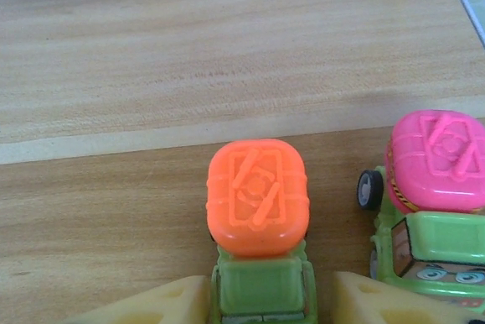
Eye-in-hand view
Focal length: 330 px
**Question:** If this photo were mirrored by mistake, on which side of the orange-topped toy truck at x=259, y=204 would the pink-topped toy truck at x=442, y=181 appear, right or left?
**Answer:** left

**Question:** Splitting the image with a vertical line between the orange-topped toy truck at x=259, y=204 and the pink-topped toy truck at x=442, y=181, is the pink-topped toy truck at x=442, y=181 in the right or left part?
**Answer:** right

